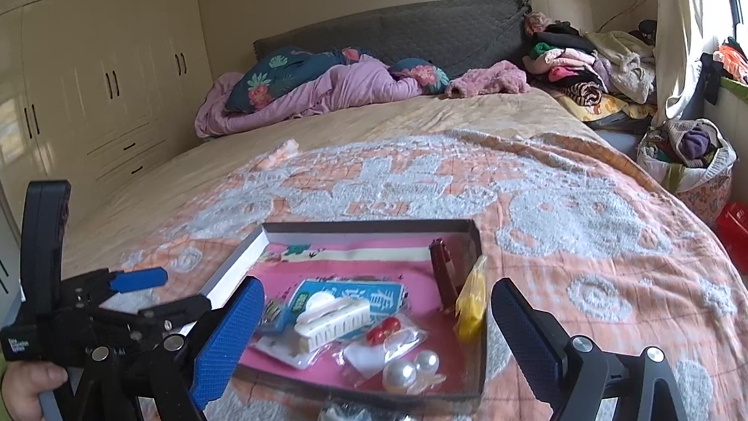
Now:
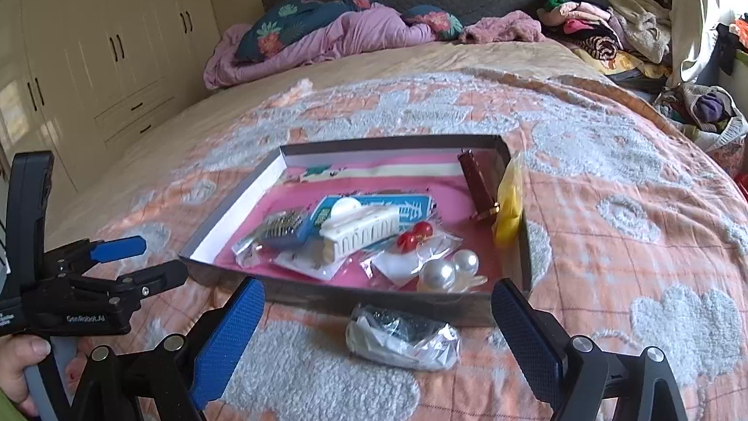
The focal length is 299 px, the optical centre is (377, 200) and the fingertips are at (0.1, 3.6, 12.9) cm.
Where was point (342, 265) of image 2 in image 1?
[316, 355]
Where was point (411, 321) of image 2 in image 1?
[375, 412]
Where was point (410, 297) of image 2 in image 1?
[373, 395]
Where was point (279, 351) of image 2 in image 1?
out of view
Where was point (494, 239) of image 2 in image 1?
[456, 336]
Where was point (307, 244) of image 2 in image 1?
[285, 332]
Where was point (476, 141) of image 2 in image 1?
[450, 225]
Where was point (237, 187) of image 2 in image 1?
[223, 263]
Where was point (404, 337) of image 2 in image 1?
out of view
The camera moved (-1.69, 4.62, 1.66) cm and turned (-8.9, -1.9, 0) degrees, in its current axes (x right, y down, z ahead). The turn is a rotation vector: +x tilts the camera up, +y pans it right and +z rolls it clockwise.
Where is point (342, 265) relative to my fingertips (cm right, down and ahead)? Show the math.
In image 1: (316, 355)
Lens distortion: too large to triangulate
Depth by eye: about 24.2 cm
Right of the camera: about -2.9 cm
Down from the camera: about 5.4 cm
From the fingertips = (right, down, depth) - fingertips = (-2.9, 5.4, 24.2) - (0.1, 3.6, 12.9) = (-3.0, 1.8, 11.3) cm
Is that point where the fingertips would close? no
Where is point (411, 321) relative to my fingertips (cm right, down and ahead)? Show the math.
In image 1: (375, 412)
Lens distortion: too large to triangulate
Depth by eye: about 17.8 cm
Right of the camera: about 2.1 cm
Down from the camera: about 7.7 cm
From the fingertips = (right, down, depth) - fingertips = (2.1, 7.7, 17.8) - (0.1, 3.6, 12.9) = (2.0, 4.1, 4.9) cm
Is that point where the fingertips would close? no
